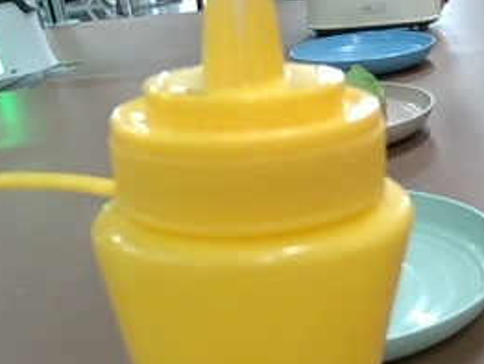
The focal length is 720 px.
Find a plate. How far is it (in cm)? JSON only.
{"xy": [459, 252], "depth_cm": 42.4}
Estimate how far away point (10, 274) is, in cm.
47.9
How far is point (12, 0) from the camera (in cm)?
105.8
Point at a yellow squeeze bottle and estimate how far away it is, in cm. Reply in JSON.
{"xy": [250, 235], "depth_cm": 7.8}
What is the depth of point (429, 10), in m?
1.22
